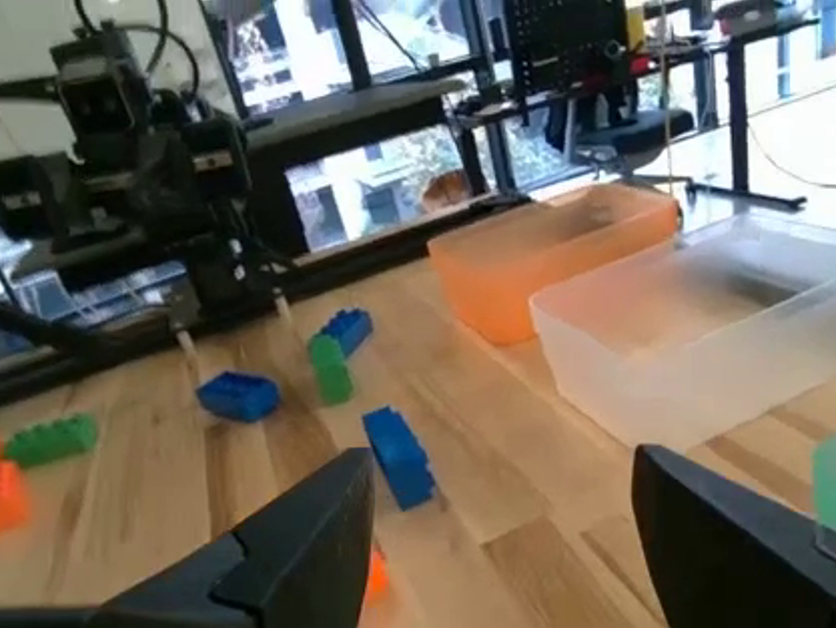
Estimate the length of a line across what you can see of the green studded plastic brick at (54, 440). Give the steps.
Physical size ~ 7.3 cm
Endpoints: (4, 455), (96, 428)
Size in pixels = sqrt((96 - 4)**2 + (455 - 428)**2) = 96 px
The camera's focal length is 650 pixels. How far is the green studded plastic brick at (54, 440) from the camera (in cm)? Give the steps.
Depth = focal length * physical size / size in pixels = 650 * 7.3 / 96 = 49.4 cm
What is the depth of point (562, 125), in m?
3.052
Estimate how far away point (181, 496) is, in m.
0.428
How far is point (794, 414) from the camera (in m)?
0.355
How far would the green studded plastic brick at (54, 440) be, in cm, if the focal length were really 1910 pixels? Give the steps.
Depth = focal length * physical size / size in pixels = 1910 * 7.3 / 96 = 145.2 cm
